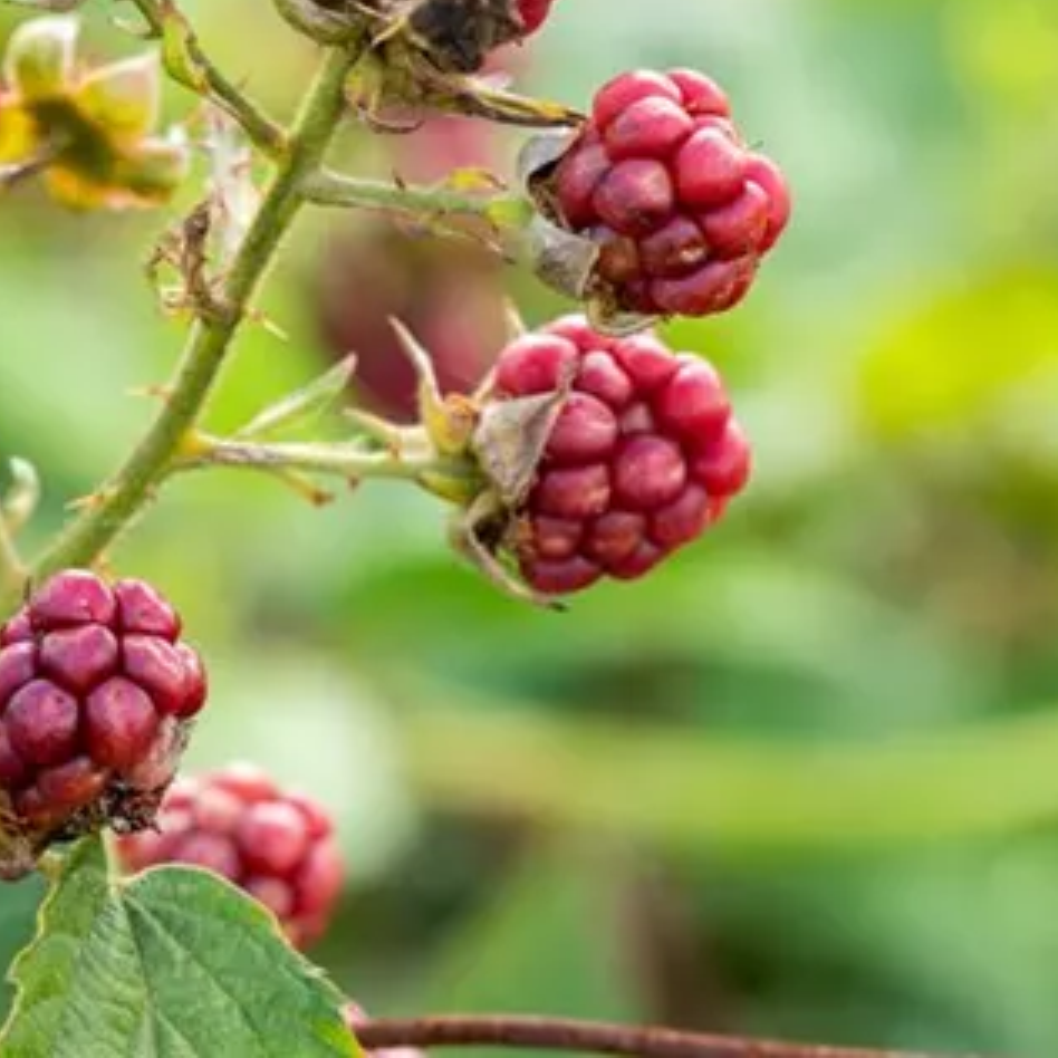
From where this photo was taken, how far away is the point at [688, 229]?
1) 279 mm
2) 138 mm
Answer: 1
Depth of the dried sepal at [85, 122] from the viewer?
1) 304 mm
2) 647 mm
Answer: 1
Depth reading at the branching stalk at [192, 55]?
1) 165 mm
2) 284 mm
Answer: 2
